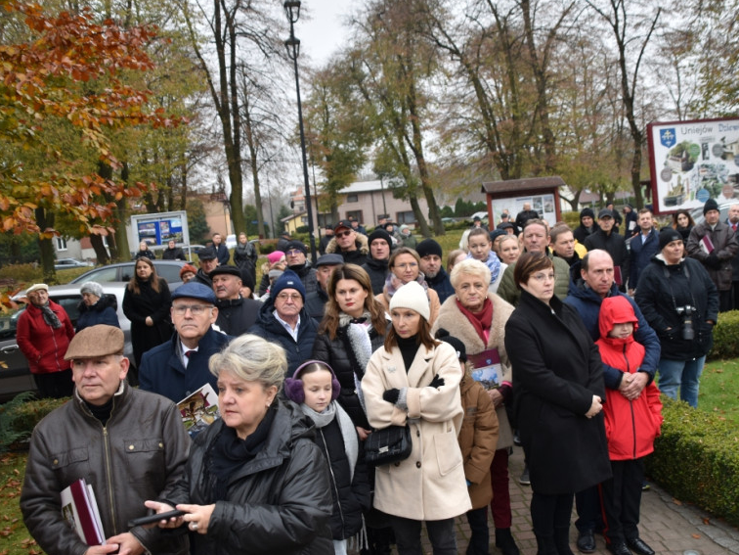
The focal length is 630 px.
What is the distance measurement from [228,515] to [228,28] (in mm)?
26135

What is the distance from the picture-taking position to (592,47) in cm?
2431

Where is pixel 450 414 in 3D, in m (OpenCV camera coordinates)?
(0.48, 0.81, 3.71)

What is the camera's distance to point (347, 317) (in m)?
4.38

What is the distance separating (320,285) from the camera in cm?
640

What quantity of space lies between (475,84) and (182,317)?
24033 mm

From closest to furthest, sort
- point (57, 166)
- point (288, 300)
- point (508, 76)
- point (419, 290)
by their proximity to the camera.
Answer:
point (419, 290)
point (288, 300)
point (57, 166)
point (508, 76)

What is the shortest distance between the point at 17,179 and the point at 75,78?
101cm

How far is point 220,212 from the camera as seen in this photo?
73.0 m

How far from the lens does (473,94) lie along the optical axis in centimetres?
2694

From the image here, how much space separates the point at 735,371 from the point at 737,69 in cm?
1204

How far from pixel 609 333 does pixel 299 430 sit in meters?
2.70

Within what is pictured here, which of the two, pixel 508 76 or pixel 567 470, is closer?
pixel 567 470

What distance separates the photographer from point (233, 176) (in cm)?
2635

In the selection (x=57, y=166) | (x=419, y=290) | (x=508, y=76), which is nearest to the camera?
(x=419, y=290)

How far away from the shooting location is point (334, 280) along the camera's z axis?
4.45 metres

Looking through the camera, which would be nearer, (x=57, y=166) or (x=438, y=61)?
(x=57, y=166)

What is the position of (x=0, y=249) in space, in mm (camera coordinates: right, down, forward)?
(-31185, -2391, 53846)

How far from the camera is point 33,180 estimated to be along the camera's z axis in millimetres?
4567

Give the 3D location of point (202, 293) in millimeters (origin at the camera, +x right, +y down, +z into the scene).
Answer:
(-1107, 104, 4207)

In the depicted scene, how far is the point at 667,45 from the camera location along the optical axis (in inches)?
905

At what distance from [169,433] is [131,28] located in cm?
430

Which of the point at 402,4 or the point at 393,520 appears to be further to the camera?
the point at 402,4
